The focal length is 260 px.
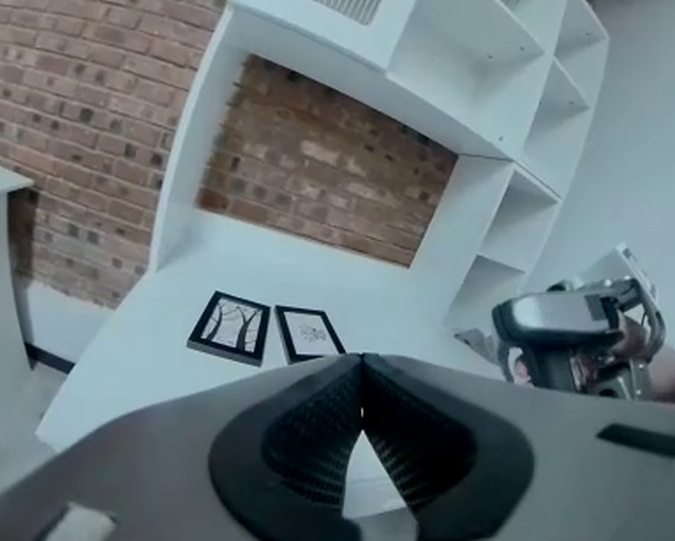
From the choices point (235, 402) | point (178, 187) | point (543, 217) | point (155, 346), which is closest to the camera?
point (235, 402)

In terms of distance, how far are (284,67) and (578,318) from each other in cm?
80.1

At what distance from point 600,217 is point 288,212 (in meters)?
0.940

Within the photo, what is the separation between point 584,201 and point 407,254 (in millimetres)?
617

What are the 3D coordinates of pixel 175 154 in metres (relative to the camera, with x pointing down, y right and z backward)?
(-0.188, -0.279, -0.386)

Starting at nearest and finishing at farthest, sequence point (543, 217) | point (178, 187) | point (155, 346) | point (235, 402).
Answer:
point (235, 402) < point (155, 346) < point (178, 187) < point (543, 217)

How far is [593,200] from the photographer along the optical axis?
22.66 inches

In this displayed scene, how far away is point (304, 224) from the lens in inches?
32.03

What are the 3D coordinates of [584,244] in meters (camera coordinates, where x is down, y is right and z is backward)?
(-0.051, 0.722, -0.600)

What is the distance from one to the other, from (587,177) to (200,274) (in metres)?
1.099

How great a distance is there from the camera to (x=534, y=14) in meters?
0.444

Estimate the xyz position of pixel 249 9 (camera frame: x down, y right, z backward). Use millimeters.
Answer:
(-411, -152, -295)

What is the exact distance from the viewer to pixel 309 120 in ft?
2.211

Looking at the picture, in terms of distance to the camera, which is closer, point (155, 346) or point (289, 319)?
point (155, 346)

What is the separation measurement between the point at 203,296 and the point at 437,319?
22.97 inches

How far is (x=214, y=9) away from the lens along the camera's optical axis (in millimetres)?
473

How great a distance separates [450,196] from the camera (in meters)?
0.755

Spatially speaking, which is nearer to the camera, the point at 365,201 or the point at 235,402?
the point at 235,402

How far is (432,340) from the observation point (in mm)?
652

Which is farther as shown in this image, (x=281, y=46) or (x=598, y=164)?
(x=598, y=164)

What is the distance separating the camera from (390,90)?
18.17 inches

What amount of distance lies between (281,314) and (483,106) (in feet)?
2.615

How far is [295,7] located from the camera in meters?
0.303
